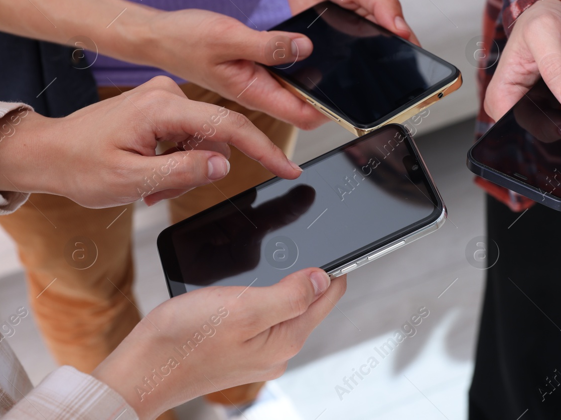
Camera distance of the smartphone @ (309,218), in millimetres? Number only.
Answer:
411
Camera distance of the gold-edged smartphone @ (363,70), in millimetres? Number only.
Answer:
477
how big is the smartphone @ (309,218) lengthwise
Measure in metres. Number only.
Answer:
0.147
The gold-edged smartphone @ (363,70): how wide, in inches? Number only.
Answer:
2.6
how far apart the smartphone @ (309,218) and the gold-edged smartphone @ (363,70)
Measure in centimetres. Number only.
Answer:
11.0
